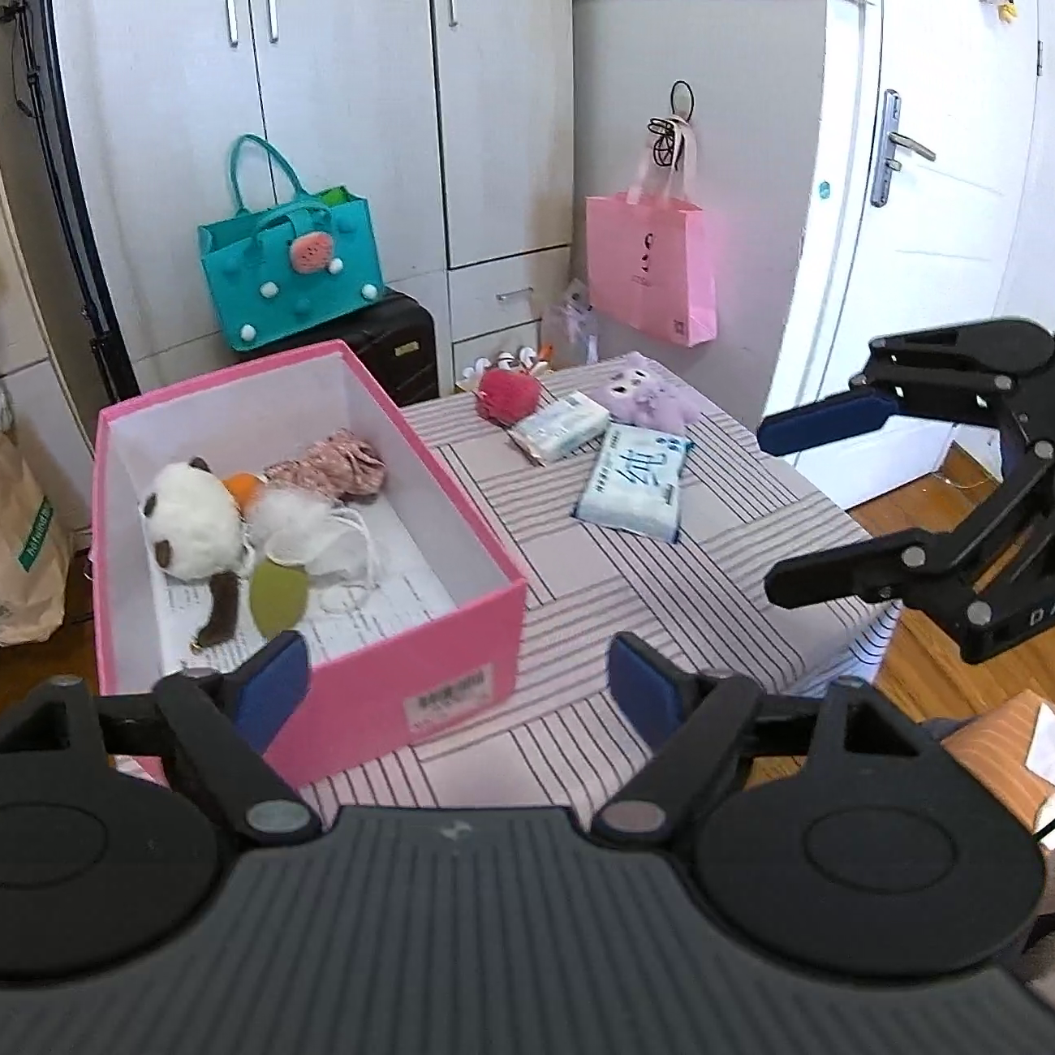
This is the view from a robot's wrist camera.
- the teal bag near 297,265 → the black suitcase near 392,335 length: 9 in
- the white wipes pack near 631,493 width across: 3 in
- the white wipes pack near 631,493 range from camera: 18 in
